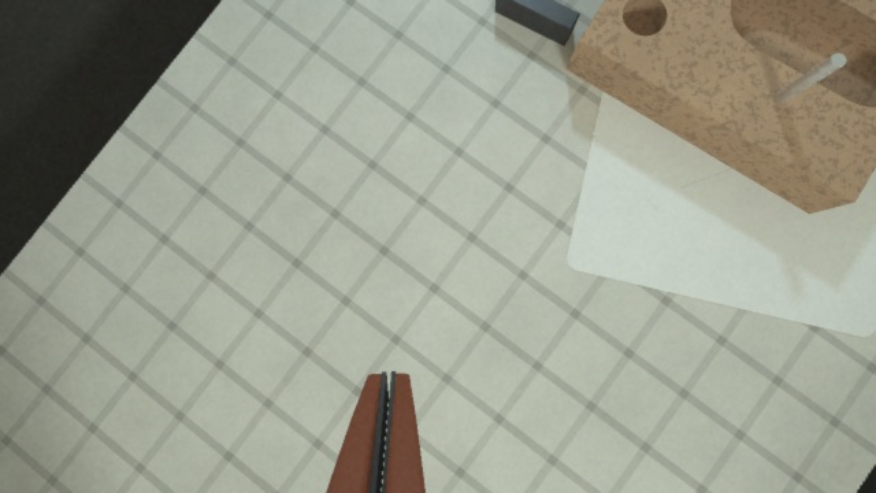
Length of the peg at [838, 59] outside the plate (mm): 53
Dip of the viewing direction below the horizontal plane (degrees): 84
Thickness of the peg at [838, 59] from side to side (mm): 7
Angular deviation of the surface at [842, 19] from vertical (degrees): 0
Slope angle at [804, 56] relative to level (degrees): 0
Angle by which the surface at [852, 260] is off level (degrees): 0
